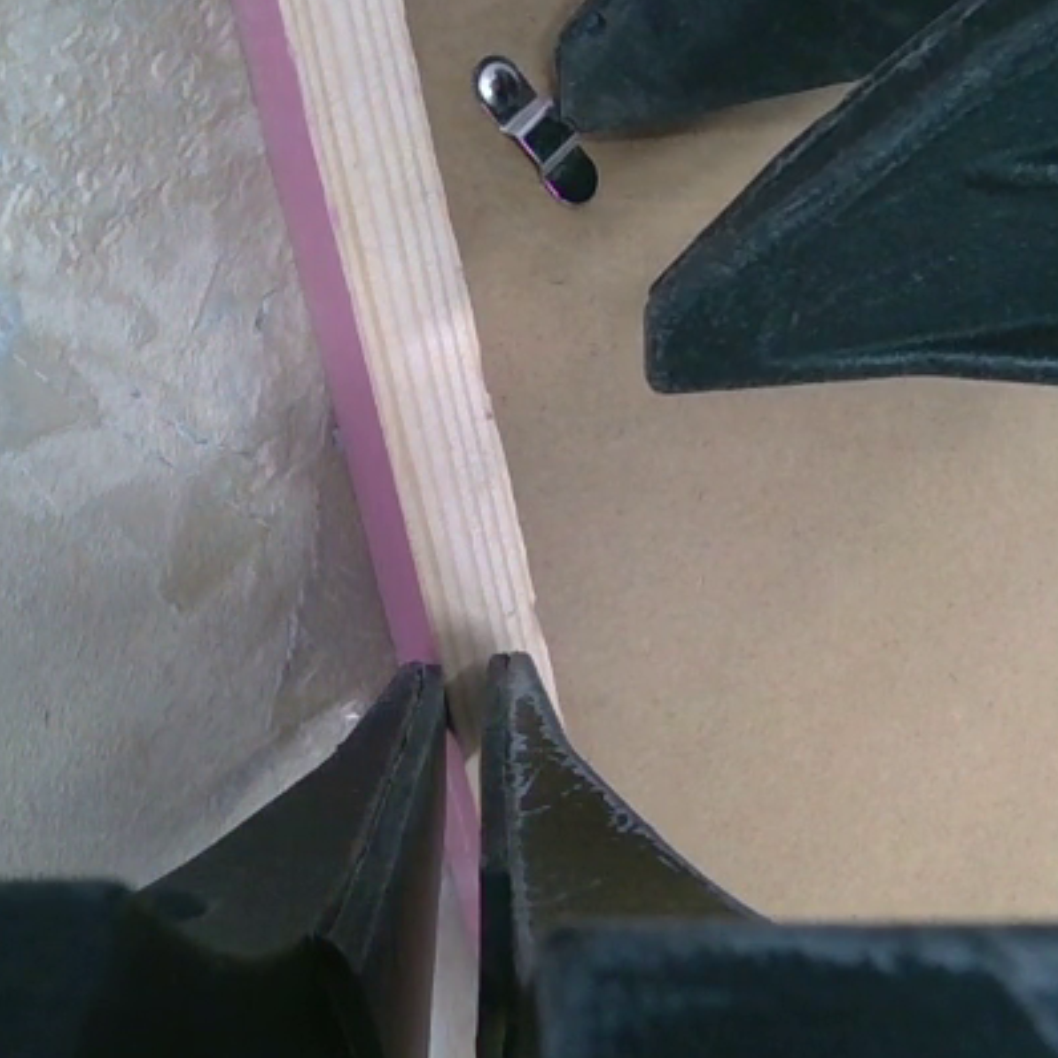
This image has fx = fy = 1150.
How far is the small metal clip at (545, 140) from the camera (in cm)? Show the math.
Physical size ≈ 2.3 cm
Endpoints: (483, 61), (590, 196)
Size in pixels = √((590 - 483)² + (196 - 61)²) = 172 px
Distance = focal length · physical size / size in pixels = 1150 · 2.3 / 172 = 15.4 cm
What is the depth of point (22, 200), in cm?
13.7
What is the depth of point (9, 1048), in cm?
3.0
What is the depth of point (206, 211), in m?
0.147
